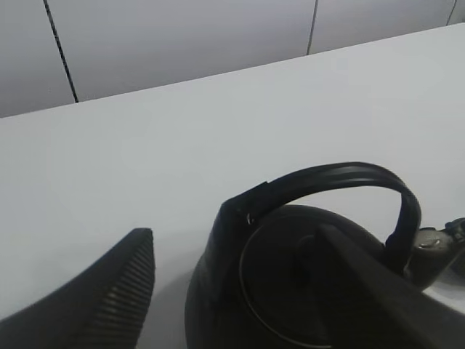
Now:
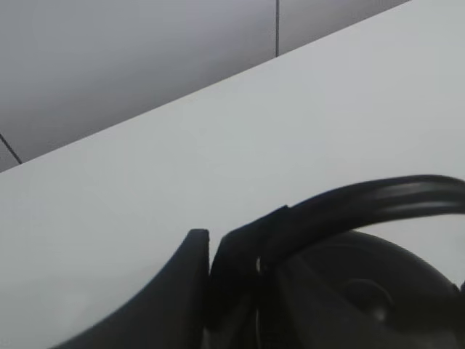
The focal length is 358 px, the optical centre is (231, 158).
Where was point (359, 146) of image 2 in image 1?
[375, 118]
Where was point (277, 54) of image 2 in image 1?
[308, 53]
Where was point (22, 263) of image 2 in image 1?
[83, 165]
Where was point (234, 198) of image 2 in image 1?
[265, 142]
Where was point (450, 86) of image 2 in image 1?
[456, 87]
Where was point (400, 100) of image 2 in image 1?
[413, 91]
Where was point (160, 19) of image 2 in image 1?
out of view
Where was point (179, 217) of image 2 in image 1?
[218, 149]
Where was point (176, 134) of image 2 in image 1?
[218, 93]
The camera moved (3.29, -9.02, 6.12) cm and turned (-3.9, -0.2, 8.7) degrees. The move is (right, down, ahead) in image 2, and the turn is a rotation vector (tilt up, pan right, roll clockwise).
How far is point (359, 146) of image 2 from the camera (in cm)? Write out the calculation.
Match in image 1: (375, 118)
Lens distortion: small
With the camera's turn undone = (375, 118) rotated by (3.9, 0.2, -8.7) degrees = (369, 71)
Parallax in y = 71 - 146 = -75 px
Pixels from centre = 71 - 158 = -87 px
Depth = (focal length * move down - pixels from centre * move ahead) / parallax = (358 * (-9.02) - (-87) * 6.12) / (-75) = (-3229.16 - (-532.44)) / (-75) = -2696.72 / (-75) = 36.0 cm
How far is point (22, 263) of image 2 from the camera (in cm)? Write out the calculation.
Match in image 1: (83, 165)
Lens distortion: small
With the camera's turn undone = (83, 165) rotated by (3.9, 0.2, -8.7) degrees = (86, 163)
Parallax in y = 163 - 263 = -100 px
Pixels from centre = 163 - 158 = 5 px
Depth = (focal length * move down - pixels from centre * move ahead) / parallax = (358 * (-9.02) - 5 * 6.12) / (-100) = (-3229.16 - 30.6) / (-100) = -3259.76 / (-100) = 32.6 cm
